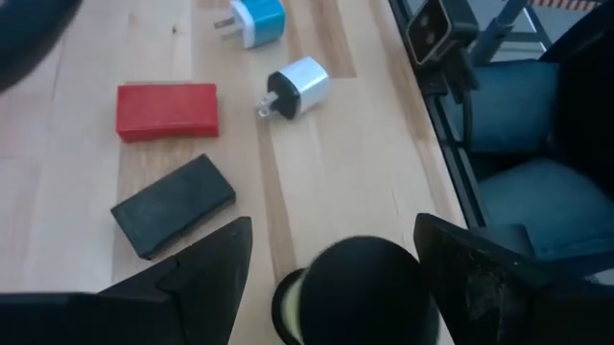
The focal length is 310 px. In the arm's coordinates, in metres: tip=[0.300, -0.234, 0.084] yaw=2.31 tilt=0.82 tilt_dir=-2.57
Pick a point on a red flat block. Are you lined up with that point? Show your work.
Red flat block: at (166, 108)
Going straight down, the gripper lands at: (300, 272)
Offset right in the picture ≈ -0.092 m
Offset up in the picture ≈ 0.096 m
Picture right, in the arm's axes = (cos(yaw), sin(yaw)) = (cos(2.31), sin(2.31)) = (-0.674, 0.739)
Picture up, in the arm's axes = (-sin(yaw), cos(yaw)) = (-0.739, -0.674)
Move = offset right × picture right + offset up × picture up = -0.092 × (-0.674, 0.739) + 0.096 × (-0.739, -0.674) = (-0.009, -0.133) m
Goal = tip + move = (0.300, -0.234) + (-0.009, -0.133) = (0.291, -0.367) m
Length of the move = √((-0.009)² + (-0.133)²) = 0.133 m
Lined up (within 0.02 m)? 0.133 ≥ 0.02, so no
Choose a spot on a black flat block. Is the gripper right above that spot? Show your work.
Black flat block: at (173, 203)
Going straight down, the gripper lands at: (300, 272)
Offset right in the picture ≈ -0.077 m
Offset up in the picture ≈ 0.033 m
Picture right, in the arm's axes = (cos(yaw), sin(yaw)) = (cos(2.31), sin(2.31)) = (-0.674, 0.739)
Picture up, in the arm's axes = (-sin(yaw), cos(yaw)) = (-0.739, -0.674)
Move = offset right × picture right + offset up × picture up = -0.077 × (-0.674, 0.739) + 0.033 × (-0.739, -0.674) = (0.028, -0.079) m
Goal = tip + move = (0.300, -0.234) + (0.028, -0.079) = (0.328, -0.313) m
Length of the move = √(0.028² + (-0.079)²) = 0.084 m
Lined up (within 0.02 m)? 0.084 ≥ 0.02, so no
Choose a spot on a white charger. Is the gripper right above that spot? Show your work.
White charger: at (298, 85)
Going straight down, the gripper lands at: (300, 272)
Offset right in the picture ≈ -0.007 m
Offset up in the picture ≈ 0.115 m
Picture right, in the arm's axes = (cos(yaw), sin(yaw)) = (cos(2.31), sin(2.31)) = (-0.674, 0.739)
Picture up, in the arm's axes = (-sin(yaw), cos(yaw)) = (-0.739, -0.674)
Move = offset right × picture right + offset up × picture up = -0.007 × (-0.674, 0.739) + 0.115 × (-0.739, -0.674) = (-0.080, -0.083) m
Goal = tip + move = (0.300, -0.234) + (-0.080, -0.083) = (0.220, -0.317) m
Length of the move = √((-0.080)² + (-0.083)²) = 0.115 m
Lined up (within 0.02 m)? 0.115 ≥ 0.02, so no
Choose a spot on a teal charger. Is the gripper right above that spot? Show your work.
Teal charger: at (257, 19)
Going straight down, the gripper lands at: (300, 272)
Offset right in the picture ≈ -0.039 m
Offset up in the picture ≈ 0.174 m
Picture right, in the arm's axes = (cos(yaw), sin(yaw)) = (cos(2.31), sin(2.31)) = (-0.674, 0.739)
Picture up, in the arm's axes = (-sin(yaw), cos(yaw)) = (-0.739, -0.674)
Move = offset right × picture right + offset up × picture up = -0.039 × (-0.674, 0.739) + 0.174 × (-0.739, -0.674) = (-0.102, -0.146) m
Goal = tip + move = (0.300, -0.234) + (-0.102, -0.146) = (0.198, -0.380) m
Length of the move = √((-0.102)² + (-0.146)²) = 0.178 m
Lined up (within 0.02 m)? 0.178 ≥ 0.02, so no
